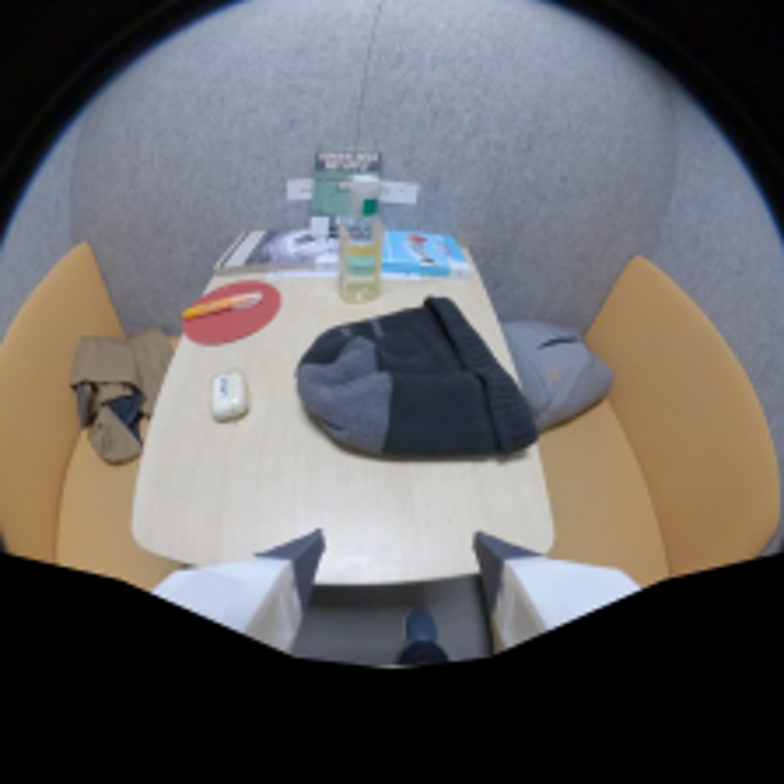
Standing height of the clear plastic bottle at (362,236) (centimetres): 19
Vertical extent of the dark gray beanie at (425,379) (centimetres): 5
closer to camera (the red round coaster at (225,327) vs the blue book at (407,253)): red round coaster
